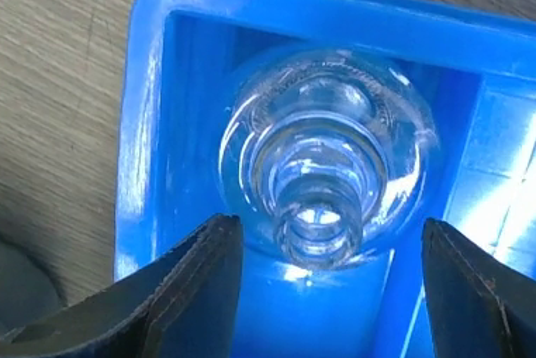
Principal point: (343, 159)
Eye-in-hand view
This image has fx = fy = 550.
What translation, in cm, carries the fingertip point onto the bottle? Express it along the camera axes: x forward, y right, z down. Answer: (0.2, 0.0, -2.3)
